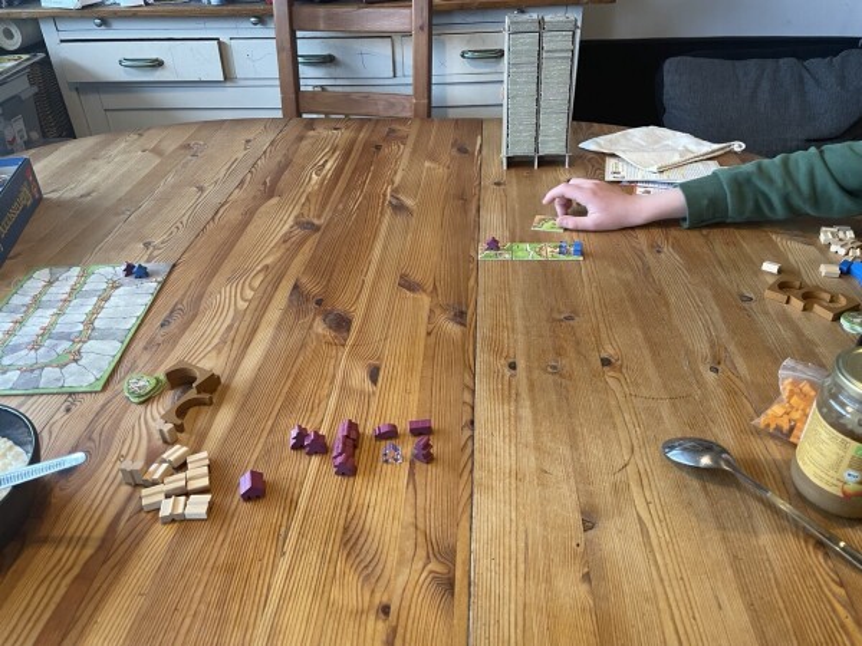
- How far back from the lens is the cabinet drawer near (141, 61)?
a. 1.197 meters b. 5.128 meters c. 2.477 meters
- c.
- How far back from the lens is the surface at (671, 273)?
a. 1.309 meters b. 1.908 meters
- a.
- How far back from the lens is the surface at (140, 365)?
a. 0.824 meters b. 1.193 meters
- b.
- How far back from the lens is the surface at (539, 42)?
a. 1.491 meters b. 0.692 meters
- a.
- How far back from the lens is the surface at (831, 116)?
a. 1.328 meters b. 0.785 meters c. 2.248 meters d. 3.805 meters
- c.
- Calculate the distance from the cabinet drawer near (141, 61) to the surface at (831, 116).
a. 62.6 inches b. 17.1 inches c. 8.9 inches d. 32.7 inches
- a.
